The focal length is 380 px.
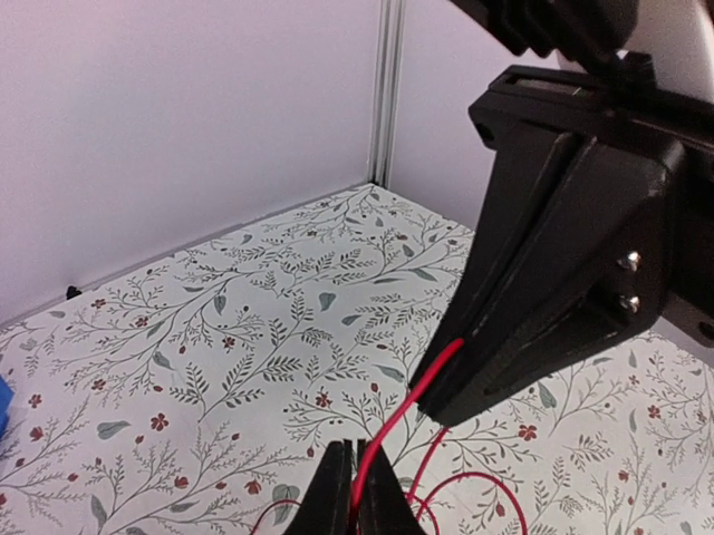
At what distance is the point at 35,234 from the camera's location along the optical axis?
346 mm

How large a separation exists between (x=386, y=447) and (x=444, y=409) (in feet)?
0.704

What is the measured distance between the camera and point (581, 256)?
6.8 centimetres

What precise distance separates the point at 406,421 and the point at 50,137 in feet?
1.541

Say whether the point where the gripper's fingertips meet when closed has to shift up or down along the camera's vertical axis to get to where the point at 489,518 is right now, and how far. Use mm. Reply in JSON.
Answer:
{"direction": "down", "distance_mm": 136}

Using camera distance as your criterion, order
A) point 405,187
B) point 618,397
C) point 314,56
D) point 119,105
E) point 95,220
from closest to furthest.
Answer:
point 618,397 < point 119,105 < point 95,220 < point 314,56 < point 405,187

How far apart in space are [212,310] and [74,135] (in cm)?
26.2

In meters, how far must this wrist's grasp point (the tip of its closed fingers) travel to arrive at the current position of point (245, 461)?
0.206

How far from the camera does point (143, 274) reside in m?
0.428

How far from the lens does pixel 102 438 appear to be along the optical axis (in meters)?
0.247

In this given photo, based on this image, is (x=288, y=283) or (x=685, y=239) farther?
(x=288, y=283)

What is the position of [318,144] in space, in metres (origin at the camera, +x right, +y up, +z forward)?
(-0.058, 0.197, 0.610)

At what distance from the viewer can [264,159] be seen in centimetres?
55.0

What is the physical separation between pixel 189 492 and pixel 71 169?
1.208 feet

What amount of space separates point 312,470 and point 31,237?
0.411 m

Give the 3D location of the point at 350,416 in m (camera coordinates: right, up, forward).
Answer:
(-0.002, -0.127, 0.298)

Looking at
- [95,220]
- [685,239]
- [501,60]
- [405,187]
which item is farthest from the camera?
[405,187]

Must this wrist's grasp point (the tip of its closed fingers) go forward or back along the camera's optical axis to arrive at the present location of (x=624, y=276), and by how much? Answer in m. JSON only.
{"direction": "back", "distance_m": 0.018}

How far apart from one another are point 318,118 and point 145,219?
0.311m

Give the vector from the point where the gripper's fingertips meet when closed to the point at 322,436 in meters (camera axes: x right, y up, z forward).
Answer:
(-0.025, -0.086, 0.187)

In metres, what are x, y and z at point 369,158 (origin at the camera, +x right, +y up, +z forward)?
(0.032, 0.201, 0.717)

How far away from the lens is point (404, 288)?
1.454 ft

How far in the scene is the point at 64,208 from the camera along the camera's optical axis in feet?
1.193

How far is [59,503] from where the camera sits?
0.191 metres

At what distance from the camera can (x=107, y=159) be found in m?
0.380

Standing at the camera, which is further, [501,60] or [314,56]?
[314,56]

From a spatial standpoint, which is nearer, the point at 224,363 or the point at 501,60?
the point at 224,363
